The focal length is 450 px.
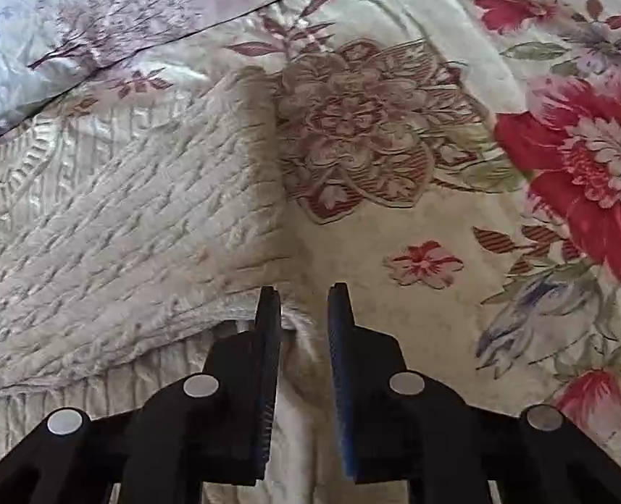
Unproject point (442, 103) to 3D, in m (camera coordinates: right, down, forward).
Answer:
(0.069, -0.076, 0.216)

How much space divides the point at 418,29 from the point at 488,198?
0.13 m

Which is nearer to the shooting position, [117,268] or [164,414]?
[164,414]

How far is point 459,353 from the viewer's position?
0.15 metres

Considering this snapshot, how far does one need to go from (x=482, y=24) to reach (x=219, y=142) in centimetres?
17.3

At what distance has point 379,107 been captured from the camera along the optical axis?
0.728 ft

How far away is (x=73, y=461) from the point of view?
0.06 meters

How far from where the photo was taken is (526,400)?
136mm

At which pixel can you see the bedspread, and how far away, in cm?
(597, 180), 17.2 cm

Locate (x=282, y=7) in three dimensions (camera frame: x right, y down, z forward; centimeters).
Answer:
(-2.1, -17.9, 29.3)

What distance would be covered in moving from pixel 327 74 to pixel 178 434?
0.22 meters

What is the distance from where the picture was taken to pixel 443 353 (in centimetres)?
15.2

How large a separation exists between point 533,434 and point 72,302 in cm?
19.5

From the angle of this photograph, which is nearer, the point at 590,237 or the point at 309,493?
the point at 309,493

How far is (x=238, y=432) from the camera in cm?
7.4

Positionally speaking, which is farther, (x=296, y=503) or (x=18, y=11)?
(x=18, y=11)

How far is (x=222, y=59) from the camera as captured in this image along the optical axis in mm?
270

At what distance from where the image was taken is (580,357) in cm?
13.8
